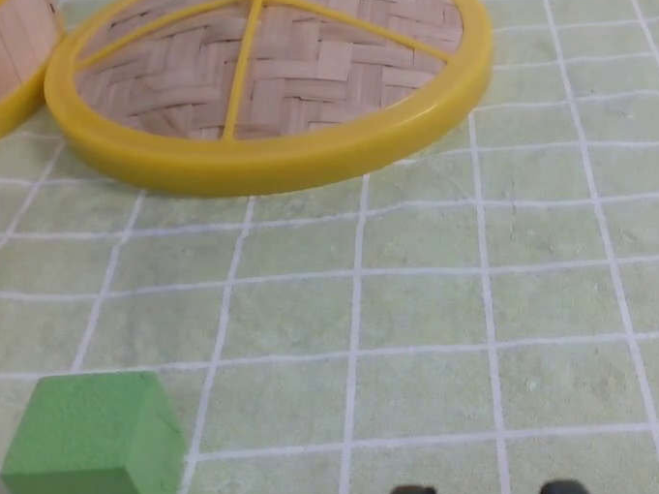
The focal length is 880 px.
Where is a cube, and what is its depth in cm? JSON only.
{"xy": [98, 445], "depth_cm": 23.6}
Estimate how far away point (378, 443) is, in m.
0.27
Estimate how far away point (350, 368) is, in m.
0.30
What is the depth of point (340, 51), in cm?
40.9
